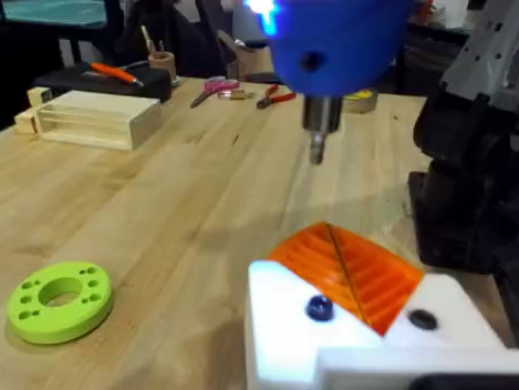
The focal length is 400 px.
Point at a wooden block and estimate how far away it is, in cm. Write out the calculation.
Position in the image: (109, 121)
Endpoints: (35, 113), (160, 126)
Apparent size = sqrt((160 - 35)**2 + (126 - 113)**2) = 126 px
True size ~ 21.2 cm
Distance = focal length * true size / apparent size = 400 * 21.2 / 126 = 67.3 cm
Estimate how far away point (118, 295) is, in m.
0.387
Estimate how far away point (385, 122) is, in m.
0.758
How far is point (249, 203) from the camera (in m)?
0.525
